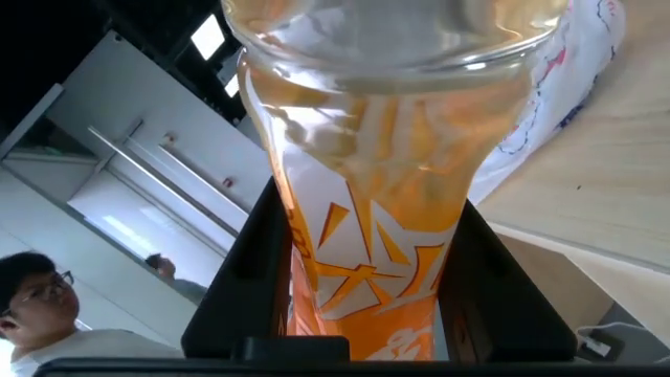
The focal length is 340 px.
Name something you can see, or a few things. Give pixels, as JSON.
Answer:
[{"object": "orange bottle", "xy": [356, 283]}]

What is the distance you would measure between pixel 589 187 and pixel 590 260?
0.236ft

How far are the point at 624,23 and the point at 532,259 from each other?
0.954 m

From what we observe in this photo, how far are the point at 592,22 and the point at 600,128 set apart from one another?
4.65 inches

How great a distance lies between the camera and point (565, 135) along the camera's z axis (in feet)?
1.195

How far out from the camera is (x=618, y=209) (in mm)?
252

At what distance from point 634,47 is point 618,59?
1.6 cm

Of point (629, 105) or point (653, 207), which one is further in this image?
point (629, 105)

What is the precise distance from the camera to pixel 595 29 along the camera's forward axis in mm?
348

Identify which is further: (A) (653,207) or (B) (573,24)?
(B) (573,24)

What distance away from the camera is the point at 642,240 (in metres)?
0.224

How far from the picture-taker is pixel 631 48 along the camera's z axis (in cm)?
36.3

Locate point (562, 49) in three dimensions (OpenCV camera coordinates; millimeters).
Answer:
(250, -154, 358)

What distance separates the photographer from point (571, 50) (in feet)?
1.159

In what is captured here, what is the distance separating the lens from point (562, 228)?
11.28 inches

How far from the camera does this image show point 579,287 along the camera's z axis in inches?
45.83

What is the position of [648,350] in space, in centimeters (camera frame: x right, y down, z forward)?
(97.6, 47.7, 103.1)

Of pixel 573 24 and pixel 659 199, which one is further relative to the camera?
pixel 573 24
